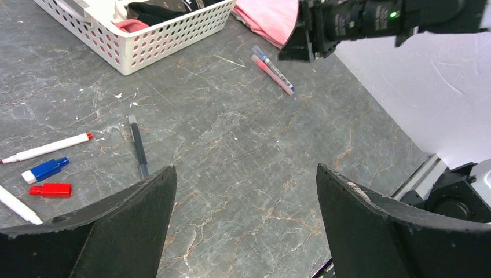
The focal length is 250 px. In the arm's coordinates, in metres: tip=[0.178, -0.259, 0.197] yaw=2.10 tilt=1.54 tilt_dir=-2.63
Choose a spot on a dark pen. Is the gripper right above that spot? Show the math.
Dark pen: pixel (135, 131)
Where the gripper would land: (182, 247)
Offset right in the picture ~ -0.084 m
Offset up in the picture ~ 0.135 m
Picture right, in the arm's axes = (cos(yaw), sin(yaw)) = (cos(2.10), sin(2.10)) = (-0.505, 0.863)
Picture up, in the arm's axes = (-sin(yaw), cos(yaw)) = (-0.863, -0.505)
Move = offset right * picture right + offset up * picture up = -0.084 * (-0.505, 0.863) + 0.135 * (-0.863, -0.505) = (-0.074, -0.141) m
Goal = tip + move = (0.178, -0.259) + (-0.074, -0.141) = (0.104, -0.400) m
Length of the move = sqrt((-0.074)**2 + (-0.141)**2) = 0.159 m
Lined up (within 0.02 m)? 0.159 >= 0.02, so no
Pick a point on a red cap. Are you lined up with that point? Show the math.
Red cap: pixel (51, 190)
Where the gripper would land: (182, 247)
Offset right in the picture ~ -0.142 m
Offset up in the picture ~ 0.038 m
Picture right, in the arm's axes = (cos(yaw), sin(yaw)) = (cos(2.10), sin(2.10)) = (-0.505, 0.863)
Picture up, in the arm's axes = (-sin(yaw), cos(yaw)) = (-0.863, -0.505)
Move = offset right * picture right + offset up * picture up = -0.142 * (-0.505, 0.863) + 0.038 * (-0.863, -0.505) = (0.039, -0.142) m
Goal = tip + move = (0.178, -0.259) + (0.039, -0.142) = (0.217, -0.401) m
Length of the move = sqrt(0.039**2 + (-0.142)**2) = 0.147 m
Lined up (within 0.02 m)? 0.147 >= 0.02, so no
